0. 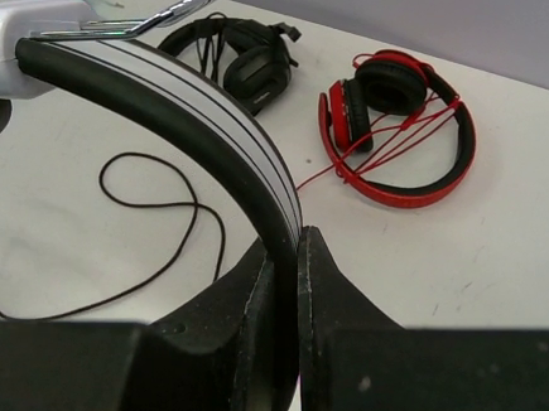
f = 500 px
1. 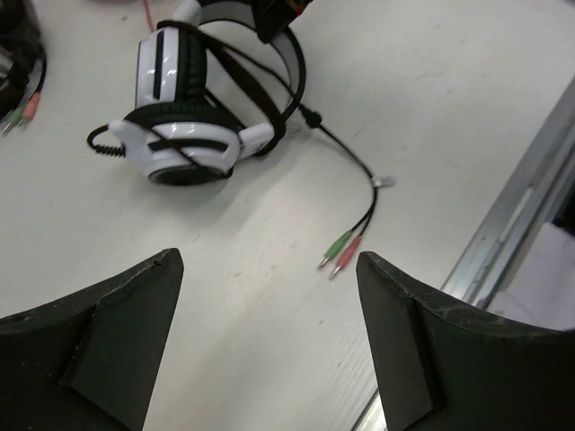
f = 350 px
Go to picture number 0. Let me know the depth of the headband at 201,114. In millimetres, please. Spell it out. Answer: One hundred one millimetres
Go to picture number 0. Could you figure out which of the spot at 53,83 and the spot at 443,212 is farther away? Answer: The spot at 443,212
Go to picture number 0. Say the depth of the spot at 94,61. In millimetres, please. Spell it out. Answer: Ninety-three millimetres
